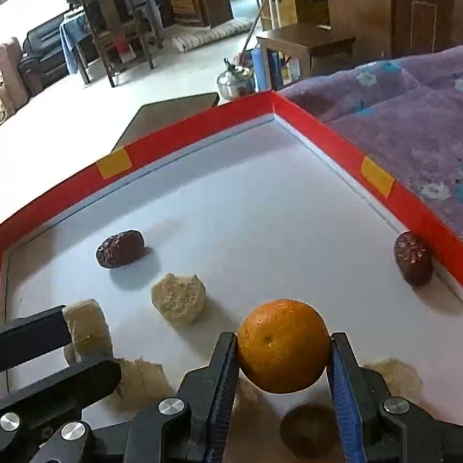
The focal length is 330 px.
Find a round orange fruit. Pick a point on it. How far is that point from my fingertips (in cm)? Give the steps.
Where the fingertips would meet: pixel (281, 351), depth ≈ 12.9 cm
Round orange fruit: pixel (283, 345), depth ≈ 10.5 cm
Forward = object depth − fingertip depth = 10.5 − 12.9 = -2.4 cm
Right of the fingertips ≈ 0.1 cm
Down from the fingertips ≈ -0.9 cm
Total distance = √(forward² + right² + down²) = √((-2.4)² + 0.1² + (-0.9)²) = 2.6 cm
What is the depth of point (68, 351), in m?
0.123
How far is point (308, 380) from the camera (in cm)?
10.7
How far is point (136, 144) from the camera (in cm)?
22.0
